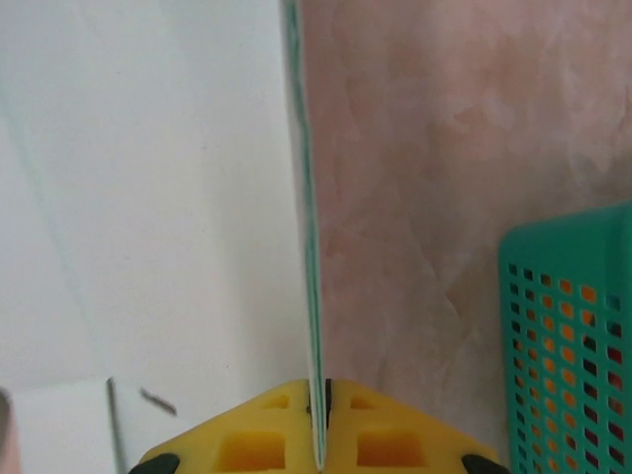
Q1. If I'm looking through this camera, how far away is the surface at (45, 224), in inches? A rough figure will do.
A1. 7 inches

Q2. Let me know the depth of the surface at (586, 189). (in inches) A rough figure will do.
A2. 11 inches

Q3. Range to the surface at (394, 432), in inches? A rough figure will do.
A3. 3 inches

Q4. i need the depth for the surface at (20, 29)
(in inches) A rough figure will do.
A4. 6 inches

Q5. camera to the surface at (62, 420) distance pls
(in inches) A rough figure will do.
A5. 7 inches

Q6. Give me the depth of the surface at (598, 327). (in inches) A rough figure will do.
A6. 7 inches

Q7. Determine whether the surface at (262, 370) is positioned at a distance of less than 11 inches from the camera.
A7. yes

